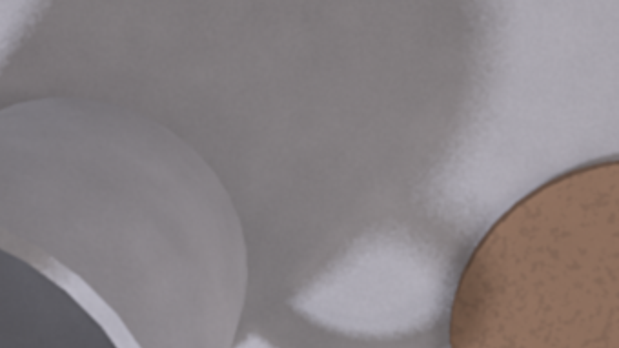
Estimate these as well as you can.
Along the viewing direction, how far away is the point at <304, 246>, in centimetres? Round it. 21cm.
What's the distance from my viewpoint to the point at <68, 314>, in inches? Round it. 9in.
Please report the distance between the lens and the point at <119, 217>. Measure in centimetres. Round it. 15cm.
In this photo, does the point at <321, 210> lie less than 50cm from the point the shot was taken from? Yes.
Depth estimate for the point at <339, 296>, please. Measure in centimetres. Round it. 22cm.
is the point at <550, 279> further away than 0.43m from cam No.
